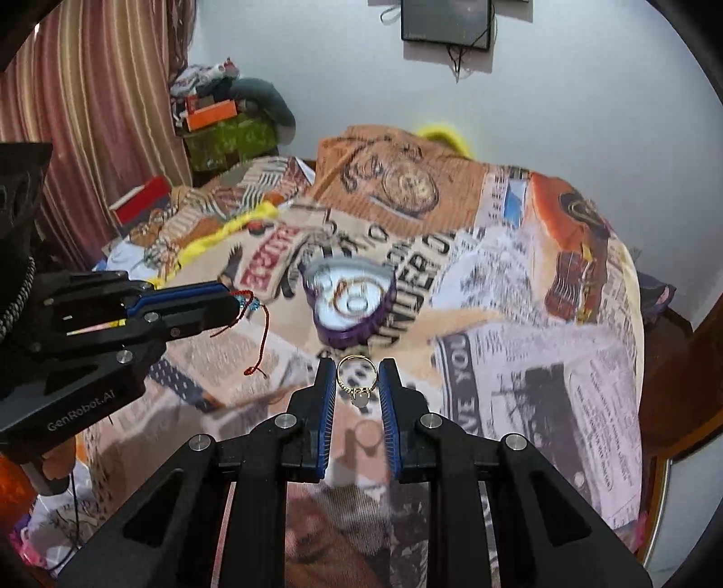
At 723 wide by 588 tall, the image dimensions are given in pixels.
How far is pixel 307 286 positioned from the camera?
292 mm

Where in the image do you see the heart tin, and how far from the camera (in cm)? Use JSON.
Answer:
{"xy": [349, 301], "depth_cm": 28.5}

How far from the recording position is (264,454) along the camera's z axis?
62 mm

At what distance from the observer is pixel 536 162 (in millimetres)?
976

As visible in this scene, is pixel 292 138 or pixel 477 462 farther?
pixel 292 138

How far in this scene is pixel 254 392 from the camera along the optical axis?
0.24 m

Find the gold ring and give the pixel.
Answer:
(356, 376)

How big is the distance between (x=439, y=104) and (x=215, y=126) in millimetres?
1138

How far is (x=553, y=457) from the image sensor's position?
158mm

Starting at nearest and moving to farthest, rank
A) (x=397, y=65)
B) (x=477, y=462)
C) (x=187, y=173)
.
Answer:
(x=477, y=462) → (x=397, y=65) → (x=187, y=173)

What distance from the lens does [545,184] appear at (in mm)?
531

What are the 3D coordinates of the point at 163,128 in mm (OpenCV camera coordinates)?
(-1162, -1051, 1180)

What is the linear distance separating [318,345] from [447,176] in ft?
1.72

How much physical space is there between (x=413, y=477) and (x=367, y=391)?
13.6 centimetres

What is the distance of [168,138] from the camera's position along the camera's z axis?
1.24 m

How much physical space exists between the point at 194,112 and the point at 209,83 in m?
0.20

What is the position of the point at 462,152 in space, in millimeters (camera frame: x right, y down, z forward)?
(533, -713, 1149)

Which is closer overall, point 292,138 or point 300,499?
point 300,499

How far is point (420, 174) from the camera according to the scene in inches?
22.12
